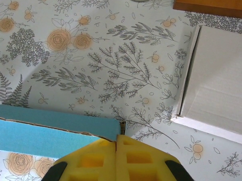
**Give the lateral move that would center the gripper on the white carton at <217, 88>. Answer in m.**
0.130 m right

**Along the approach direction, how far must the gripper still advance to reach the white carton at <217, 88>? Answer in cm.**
10.4 cm

